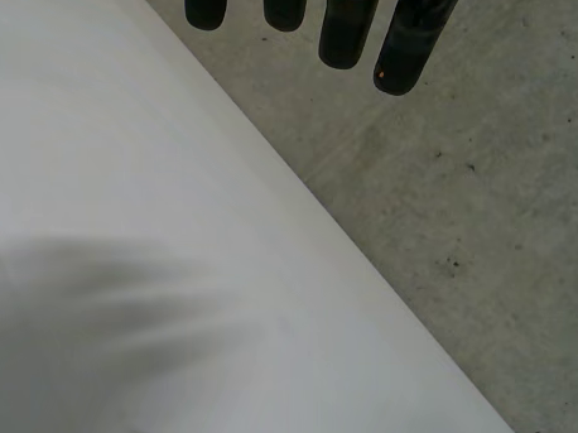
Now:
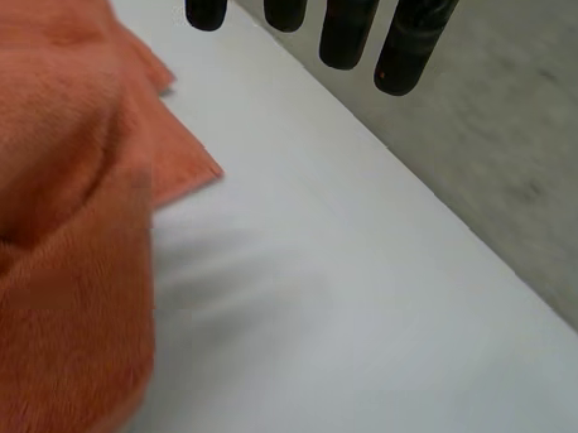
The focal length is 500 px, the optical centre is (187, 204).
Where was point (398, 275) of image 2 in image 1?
[344, 321]
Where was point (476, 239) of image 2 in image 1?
[405, 306]
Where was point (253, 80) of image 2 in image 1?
[220, 131]
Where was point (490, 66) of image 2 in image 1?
[425, 152]
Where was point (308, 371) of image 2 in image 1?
[274, 386]
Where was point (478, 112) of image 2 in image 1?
[413, 191]
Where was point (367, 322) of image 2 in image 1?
[322, 355]
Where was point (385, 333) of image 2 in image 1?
[336, 367]
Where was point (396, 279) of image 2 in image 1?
[344, 324]
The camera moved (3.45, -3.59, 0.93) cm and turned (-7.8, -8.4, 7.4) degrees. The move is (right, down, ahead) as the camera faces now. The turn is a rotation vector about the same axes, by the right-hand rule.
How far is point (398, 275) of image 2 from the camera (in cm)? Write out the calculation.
In image 1: (344, 321)
Lens distortion: small
Without the rotation = (344, 321) rotated by (7.8, 8.4, -7.4) degrees = (435, 229)
Shift in y = 229 - 275 = -46 px
Pixels from centre = 229 - 204 = 25 px
Depth = (focal length · move down - pixels from centre · move ahead) / shift = (500 · (-3.59) - 25 · 0.93) / (-46) = (-1795 - 23.25) / (-46) = -1818.25 / (-46) = 39.5 cm
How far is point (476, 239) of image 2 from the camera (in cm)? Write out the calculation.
In image 1: (405, 306)
Lens distortion: small
Without the rotation = (405, 306) rotated by (7.8, 8.4, -7.4) degrees = (503, 207)
Shift in y = 207 - 239 = -32 px
Pixels from centre = 207 - 204 = 3 px
Depth = (focal length · move down - pixels from centre · move ahead) / shift = (500 · (-3.59) - 3 · 0.93) / (-32) = (-1795 - 2.79) / (-32) = -1797.79 / (-32) = 56.2 cm
